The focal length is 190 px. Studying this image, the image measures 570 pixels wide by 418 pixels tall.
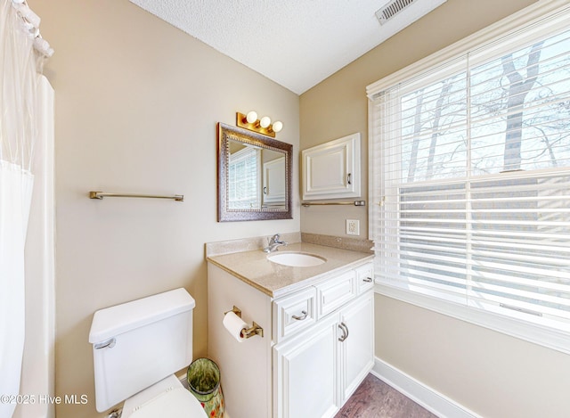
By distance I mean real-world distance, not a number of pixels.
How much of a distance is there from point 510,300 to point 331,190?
1.16 metres

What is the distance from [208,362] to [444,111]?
2113mm

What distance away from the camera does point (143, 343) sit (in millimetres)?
958

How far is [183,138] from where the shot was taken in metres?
1.27

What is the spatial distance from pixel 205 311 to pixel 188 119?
51.3 inches

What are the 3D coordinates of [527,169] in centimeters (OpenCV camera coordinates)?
(113, -18, 90)

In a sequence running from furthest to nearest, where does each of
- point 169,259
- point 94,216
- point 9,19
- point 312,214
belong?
point 312,214
point 169,259
point 94,216
point 9,19

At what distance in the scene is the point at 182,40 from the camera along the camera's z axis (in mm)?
1278

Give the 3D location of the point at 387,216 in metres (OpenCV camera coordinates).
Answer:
(0.73, 0.05, 1.38)

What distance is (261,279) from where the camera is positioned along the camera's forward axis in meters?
0.91

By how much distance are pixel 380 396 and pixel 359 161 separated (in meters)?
1.63

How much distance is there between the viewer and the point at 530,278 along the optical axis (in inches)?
35.6

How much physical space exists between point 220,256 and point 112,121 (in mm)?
991

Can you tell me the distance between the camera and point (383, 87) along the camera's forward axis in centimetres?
133

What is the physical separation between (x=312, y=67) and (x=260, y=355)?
2.03 meters

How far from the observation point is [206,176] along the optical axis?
1.37m

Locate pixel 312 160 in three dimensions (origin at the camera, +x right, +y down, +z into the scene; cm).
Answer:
(26, -45, 182)

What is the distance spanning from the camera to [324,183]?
67.3 inches

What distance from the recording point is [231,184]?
1466 mm

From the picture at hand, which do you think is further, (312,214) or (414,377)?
(312,214)

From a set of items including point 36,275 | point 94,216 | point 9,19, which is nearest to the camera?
point 9,19

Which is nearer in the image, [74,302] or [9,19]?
[9,19]

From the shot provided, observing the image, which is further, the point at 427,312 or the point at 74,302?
the point at 427,312
